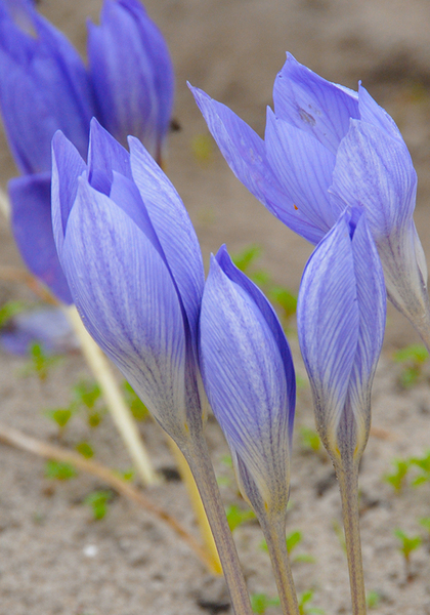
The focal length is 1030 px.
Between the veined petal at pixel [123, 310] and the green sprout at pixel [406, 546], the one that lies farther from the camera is the green sprout.
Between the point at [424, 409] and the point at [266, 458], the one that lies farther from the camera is the point at [424, 409].
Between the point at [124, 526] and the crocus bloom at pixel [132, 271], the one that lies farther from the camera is the point at [124, 526].
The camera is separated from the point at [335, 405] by 173 millimetres.
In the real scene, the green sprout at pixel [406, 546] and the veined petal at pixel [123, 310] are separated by 122 millimetres, point to point.
